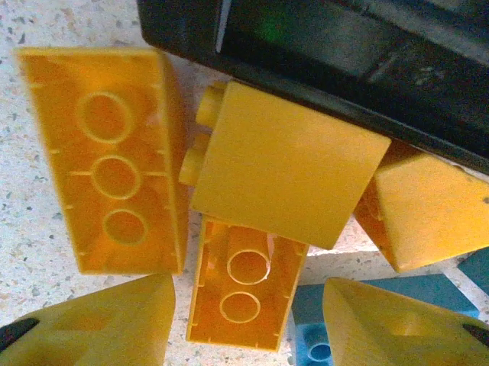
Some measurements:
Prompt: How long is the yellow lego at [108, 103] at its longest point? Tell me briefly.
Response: Approximately 6.2 centimeters.

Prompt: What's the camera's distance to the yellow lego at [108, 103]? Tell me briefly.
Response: 8.0 centimeters from the camera.

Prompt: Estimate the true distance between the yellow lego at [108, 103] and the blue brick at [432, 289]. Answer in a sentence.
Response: The distance is about 12.9 centimeters.

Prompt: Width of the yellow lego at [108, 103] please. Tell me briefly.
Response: About 3.6 centimeters, judging by the image.

